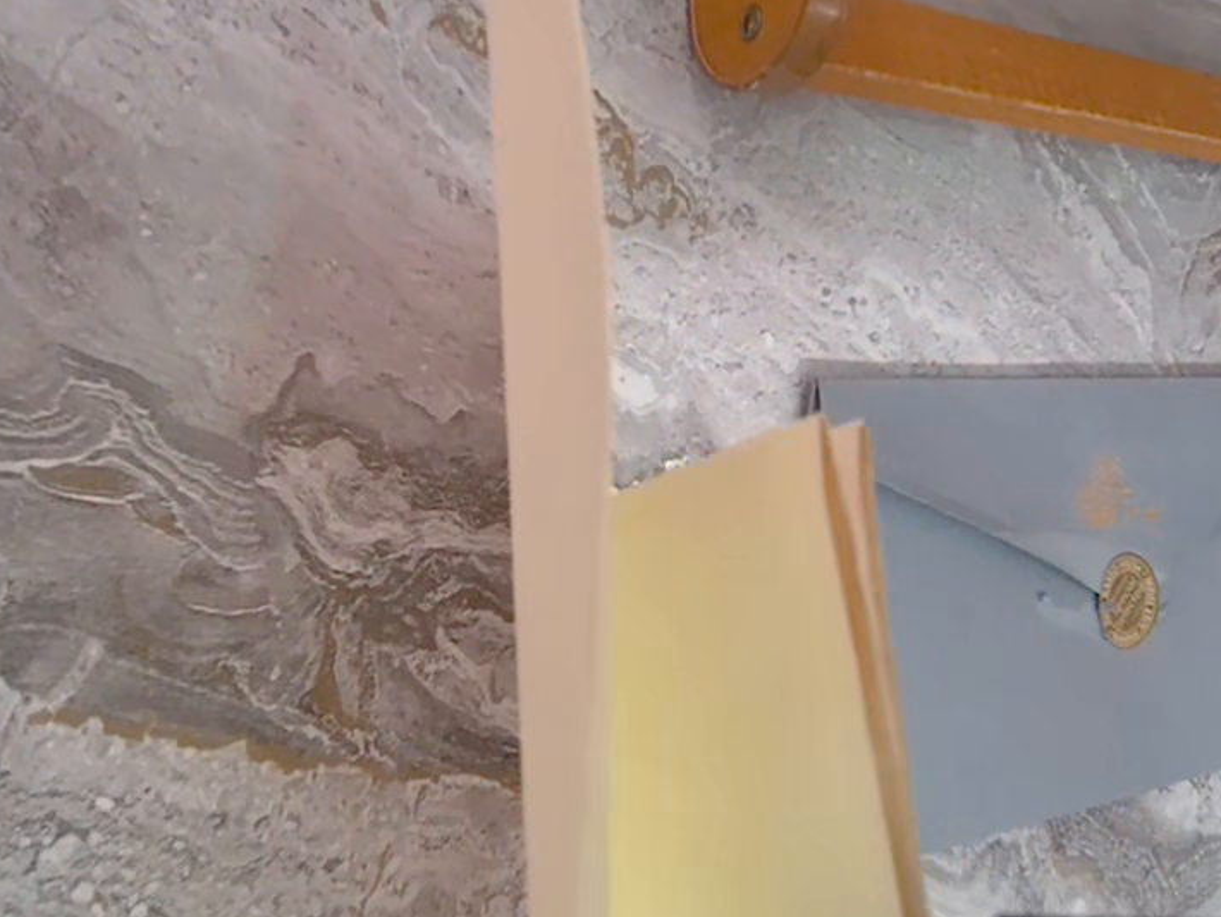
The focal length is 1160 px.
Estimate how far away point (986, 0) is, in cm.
29.9
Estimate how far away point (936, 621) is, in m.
0.287
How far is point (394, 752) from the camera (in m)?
0.216
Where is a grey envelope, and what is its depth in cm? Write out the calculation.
Pixel: (1036, 475)
Endpoints: (1074, 376), (1085, 808)
Size in the image = sqrt((1085 - 1074)^2 + (808 - 376)^2) = 432 px
Real size: about 11.0 cm
Depth = focal length * real size / size in the image = 1160 * 11.0 / 432 = 29.5 cm
